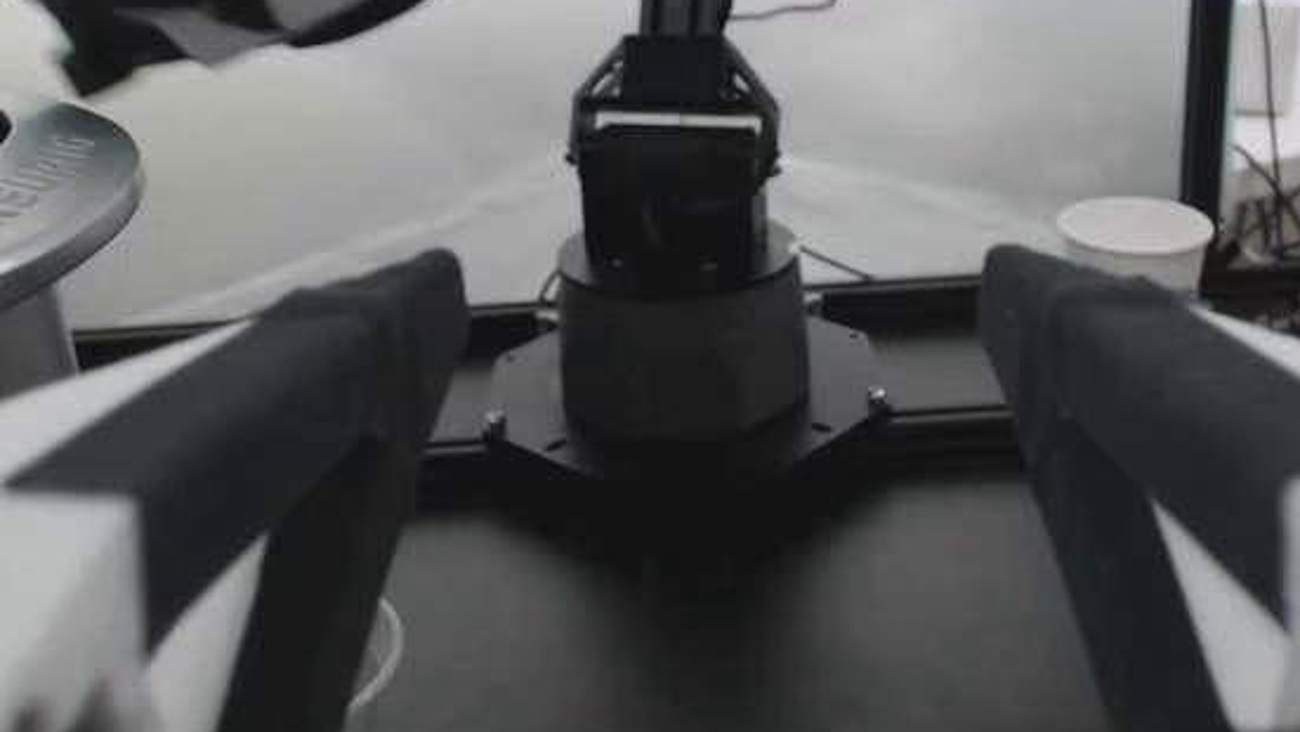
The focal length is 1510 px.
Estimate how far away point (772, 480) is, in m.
0.651
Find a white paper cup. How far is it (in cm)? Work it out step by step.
Position in the image: (1136, 242)
Edges: (1058, 213), (1204, 254)
Apparent span = √((1204 - 1058)² + (254 - 213)²) = 152 px
True span ≈ 8.0 cm
Depth = focal length · true span / apparent span = 1510 · 8.0 / 152 = 79.5 cm
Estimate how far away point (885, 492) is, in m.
0.669
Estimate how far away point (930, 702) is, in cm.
53.8
